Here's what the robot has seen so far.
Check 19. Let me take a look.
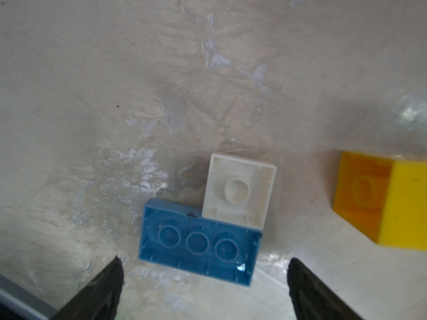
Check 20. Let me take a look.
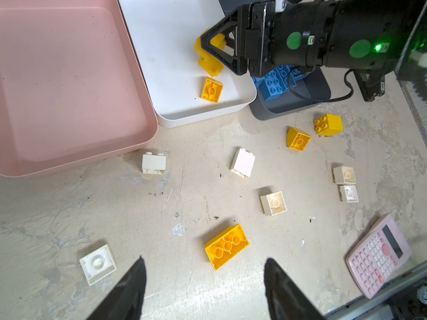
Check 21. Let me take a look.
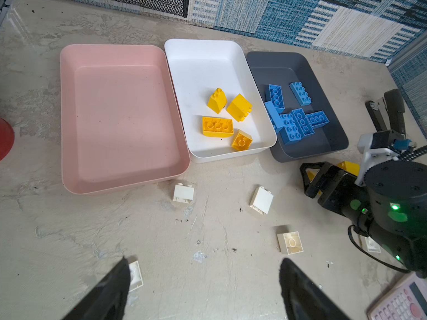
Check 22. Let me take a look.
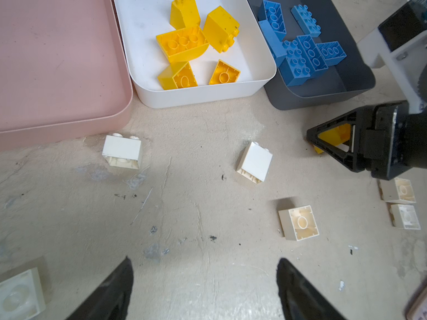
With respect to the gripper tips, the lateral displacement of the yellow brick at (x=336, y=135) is 7.0 inches right.
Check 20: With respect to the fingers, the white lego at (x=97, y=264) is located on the left.
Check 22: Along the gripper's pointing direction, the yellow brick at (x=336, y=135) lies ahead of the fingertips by 6.7 inches.
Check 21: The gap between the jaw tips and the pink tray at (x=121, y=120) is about 12.7 inches.
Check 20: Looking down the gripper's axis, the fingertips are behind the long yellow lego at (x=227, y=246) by 5.0 inches.
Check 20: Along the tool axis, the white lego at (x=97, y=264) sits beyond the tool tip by 3.5 inches.
